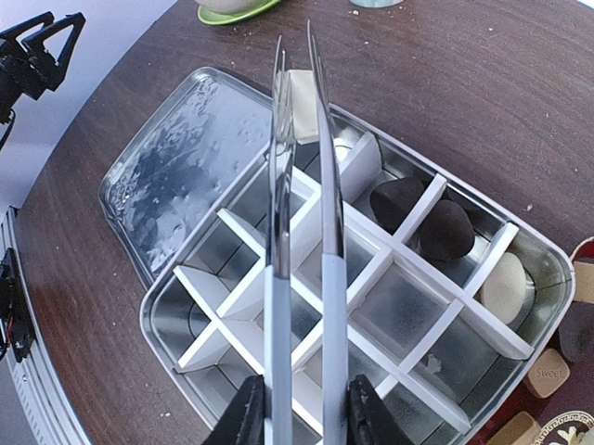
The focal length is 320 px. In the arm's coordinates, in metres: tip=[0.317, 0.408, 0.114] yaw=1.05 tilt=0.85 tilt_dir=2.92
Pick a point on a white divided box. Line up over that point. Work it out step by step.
White divided box: pixel (406, 303)
Spot straight below the gripper: (306, 388)
Gap right in the picture: about 0.032 m
Gap up in the picture: about 0.036 m
Picture right, in the arm's axes = (cos(yaw), sin(yaw)) = (cos(1.05), sin(1.05)) = (0.498, 0.867)
Picture up, in the arm's axes = (-sin(yaw), cos(yaw)) = (-0.867, 0.498)
Move = gap right * picture right + gap up * picture up = 0.032 * (0.498, 0.867) + 0.036 * (-0.867, 0.498) = (-0.015, 0.046) m
Target = tip + move = (0.317, 0.408) + (-0.015, 0.046) = (0.302, 0.454) m
Distance to move = sqrt((-0.015)^2 + 0.046^2) = 0.048 m
Lined up before moving (within 0.02 m)? 0.048 >= 0.02, so no
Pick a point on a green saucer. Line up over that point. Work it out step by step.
Green saucer: pixel (209, 18)
Spot straight below the gripper: (306, 388)
Gap right in the picture: about -0.142 m
Gap up in the picture: about 0.382 m
Picture right, in the arm's axes = (cos(yaw), sin(yaw)) = (cos(1.05), sin(1.05)) = (0.498, 0.867)
Picture up, in the arm's axes = (-sin(yaw), cos(yaw)) = (-0.867, 0.498)
Move = gap right * picture right + gap up * picture up = -0.142 * (0.498, 0.867) + 0.382 * (-0.867, 0.498) = (-0.402, 0.067) m
Target = tip + move = (0.317, 0.408) + (-0.402, 0.067) = (-0.085, 0.475) m
Distance to move = sqrt((-0.402)^2 + 0.067^2) = 0.408 m
Lined up before moving (within 0.02 m)? 0.408 >= 0.02, so no
